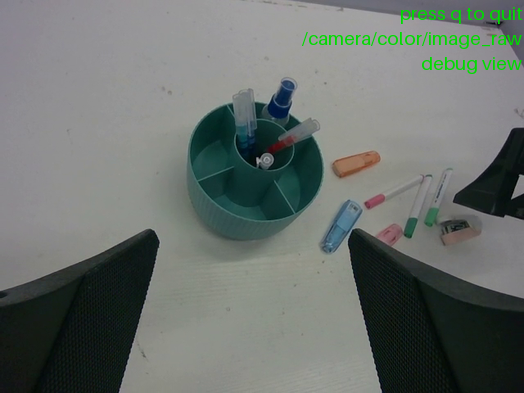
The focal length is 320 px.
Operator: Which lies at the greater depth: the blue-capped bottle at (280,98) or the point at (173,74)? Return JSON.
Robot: {"estimate": "point at (173,74)"}
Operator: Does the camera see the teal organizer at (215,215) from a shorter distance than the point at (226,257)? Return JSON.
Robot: {"estimate": true}
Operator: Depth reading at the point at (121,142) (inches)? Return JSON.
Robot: {"estimate_in": 16.2}
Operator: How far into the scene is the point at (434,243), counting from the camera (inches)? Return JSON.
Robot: {"estimate_in": 18.4}
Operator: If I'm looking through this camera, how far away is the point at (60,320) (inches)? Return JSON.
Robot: {"estimate_in": 3.2}
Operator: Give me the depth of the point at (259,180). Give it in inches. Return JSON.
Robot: {"estimate_in": 13.0}
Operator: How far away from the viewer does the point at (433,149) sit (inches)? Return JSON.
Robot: {"estimate_in": 21.5}
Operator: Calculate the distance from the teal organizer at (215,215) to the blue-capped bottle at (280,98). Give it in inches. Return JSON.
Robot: {"estimate_in": 5.3}
